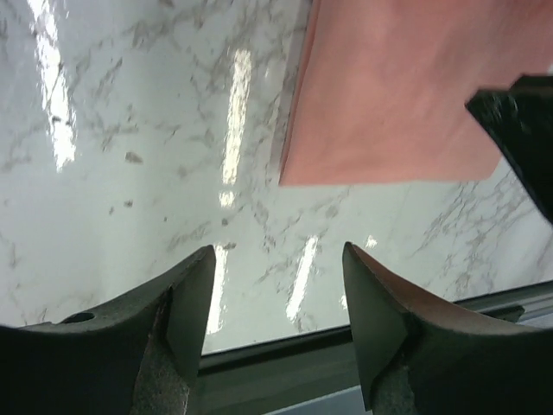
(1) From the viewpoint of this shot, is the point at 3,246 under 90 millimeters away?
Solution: No.
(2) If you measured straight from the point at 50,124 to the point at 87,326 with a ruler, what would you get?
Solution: 165 millimeters.
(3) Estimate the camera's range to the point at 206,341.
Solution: 332 millimeters.
